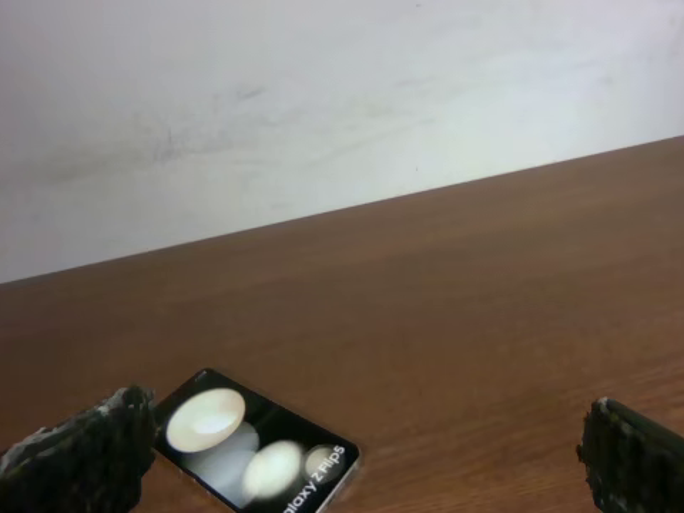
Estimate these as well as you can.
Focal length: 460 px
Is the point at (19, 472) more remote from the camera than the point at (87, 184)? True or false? False.
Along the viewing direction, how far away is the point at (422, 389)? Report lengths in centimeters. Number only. 32.5
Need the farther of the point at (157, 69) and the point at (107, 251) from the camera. point at (107, 251)
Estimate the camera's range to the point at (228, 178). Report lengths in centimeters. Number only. 60.1
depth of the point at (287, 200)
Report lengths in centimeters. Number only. 62.0
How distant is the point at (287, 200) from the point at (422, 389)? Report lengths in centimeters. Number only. 36.3
